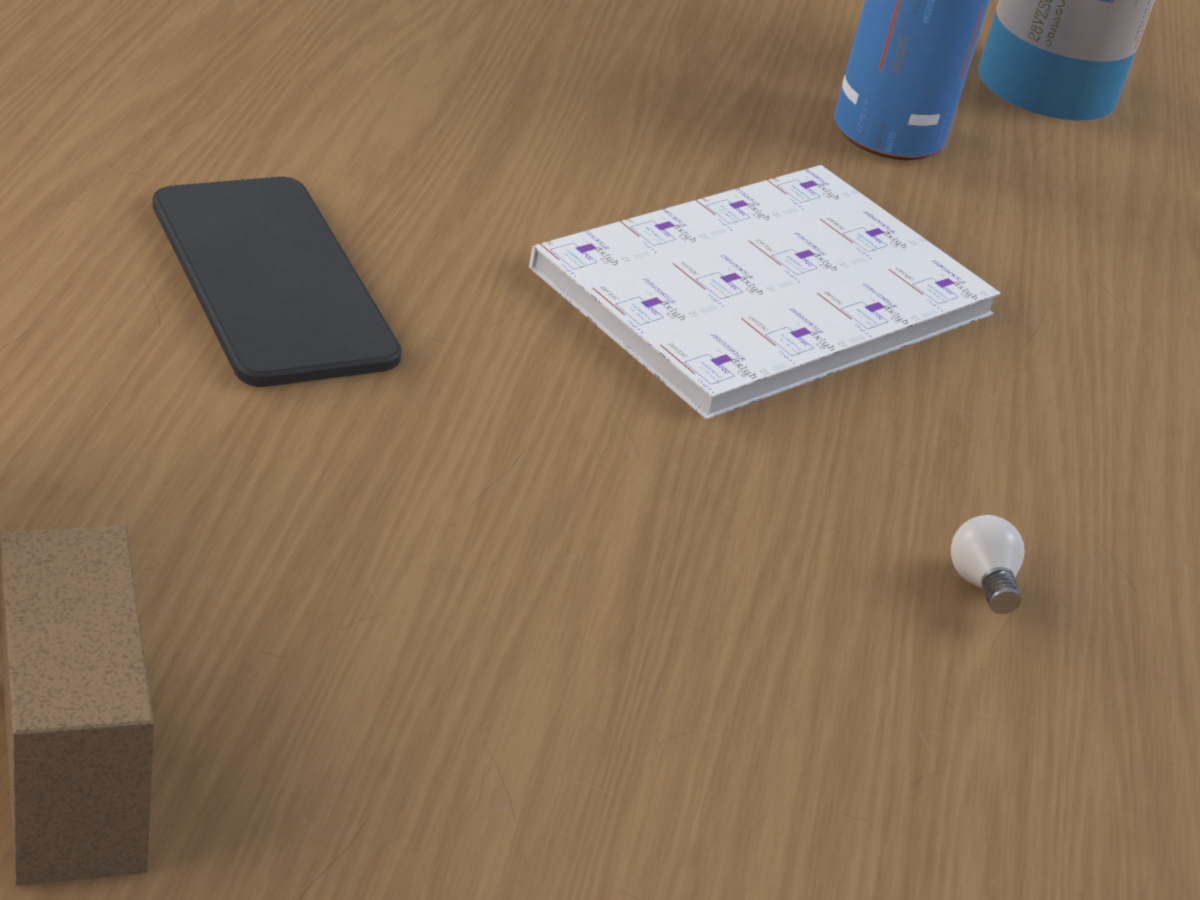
front-most of the box seen at 75,705, the phone seen at 274,282:
the box
the book seen at 761,287 camera distance:
97.3 centimeters
the bulb seen at 990,559 distance from viewpoint:
82.0 centimeters
